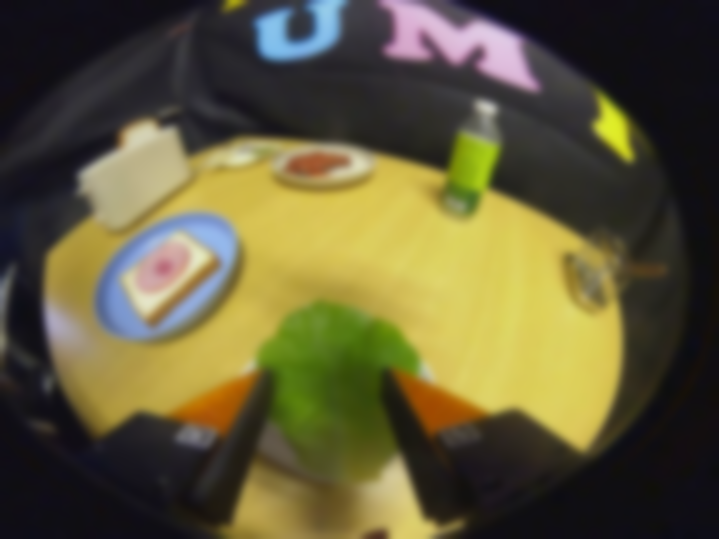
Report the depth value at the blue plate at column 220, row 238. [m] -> 0.276 metres.
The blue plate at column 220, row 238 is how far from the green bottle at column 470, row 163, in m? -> ~0.350 metres
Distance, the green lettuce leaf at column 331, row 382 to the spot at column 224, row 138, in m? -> I get 1.089 metres.
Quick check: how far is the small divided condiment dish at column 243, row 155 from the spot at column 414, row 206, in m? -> Straight line: 0.429 metres.
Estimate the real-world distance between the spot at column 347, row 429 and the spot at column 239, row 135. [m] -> It's about 1.047 metres.
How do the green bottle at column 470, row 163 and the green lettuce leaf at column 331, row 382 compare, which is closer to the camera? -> The green lettuce leaf, I think.
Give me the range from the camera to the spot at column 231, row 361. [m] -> About 0.189 metres.
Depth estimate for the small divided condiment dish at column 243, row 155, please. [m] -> About 0.485 metres.
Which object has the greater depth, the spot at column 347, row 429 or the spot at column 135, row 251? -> My answer is the spot at column 135, row 251.
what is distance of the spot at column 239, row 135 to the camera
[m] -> 0.735 metres from the camera.
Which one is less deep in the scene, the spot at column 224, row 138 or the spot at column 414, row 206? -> Pretty sure it's the spot at column 414, row 206.
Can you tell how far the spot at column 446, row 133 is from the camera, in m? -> Its depth is about 0.462 metres.
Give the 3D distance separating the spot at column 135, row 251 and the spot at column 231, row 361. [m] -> Looks like 0.239 metres.
